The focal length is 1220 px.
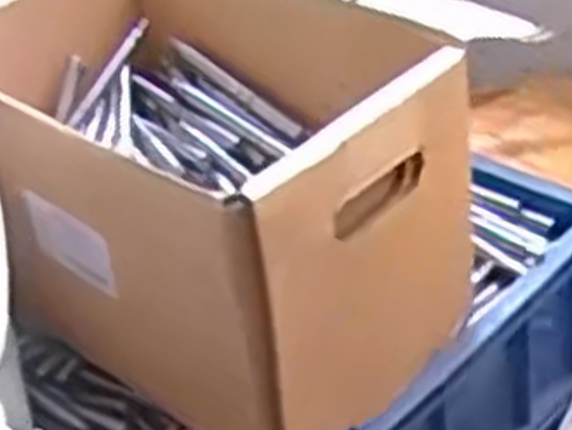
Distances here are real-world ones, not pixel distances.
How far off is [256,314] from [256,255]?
1.57 inches

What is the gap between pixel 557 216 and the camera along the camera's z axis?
0.864 m

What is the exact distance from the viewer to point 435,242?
70.7cm

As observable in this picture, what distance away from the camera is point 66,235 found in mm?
718

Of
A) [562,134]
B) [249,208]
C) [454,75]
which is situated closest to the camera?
[249,208]

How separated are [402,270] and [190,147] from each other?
183 mm

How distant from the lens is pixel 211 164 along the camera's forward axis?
2.579 feet

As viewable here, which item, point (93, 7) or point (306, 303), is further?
point (93, 7)

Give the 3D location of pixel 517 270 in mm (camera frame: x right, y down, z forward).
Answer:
(157, 38, 826)

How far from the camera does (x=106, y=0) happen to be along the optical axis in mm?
855

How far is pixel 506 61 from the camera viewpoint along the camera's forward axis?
1220 millimetres

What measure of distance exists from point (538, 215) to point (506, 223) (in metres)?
0.040

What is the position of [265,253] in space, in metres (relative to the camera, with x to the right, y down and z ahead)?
(-0.010, 0.019, 0.597)

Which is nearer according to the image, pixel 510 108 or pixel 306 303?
pixel 306 303

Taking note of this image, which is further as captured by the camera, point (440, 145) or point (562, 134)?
point (562, 134)

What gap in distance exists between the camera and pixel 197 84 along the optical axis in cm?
82.0

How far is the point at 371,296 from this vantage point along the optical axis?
2.240 feet

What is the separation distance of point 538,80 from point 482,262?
15.48 inches

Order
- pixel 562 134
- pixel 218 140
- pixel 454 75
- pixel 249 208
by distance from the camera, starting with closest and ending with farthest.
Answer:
pixel 249 208
pixel 454 75
pixel 218 140
pixel 562 134

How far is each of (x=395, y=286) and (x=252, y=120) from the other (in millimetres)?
168

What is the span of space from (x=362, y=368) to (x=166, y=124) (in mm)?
239

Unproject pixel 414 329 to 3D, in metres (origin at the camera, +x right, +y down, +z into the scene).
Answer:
(0.076, 0.068, 0.722)

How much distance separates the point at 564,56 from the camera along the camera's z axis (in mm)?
1217
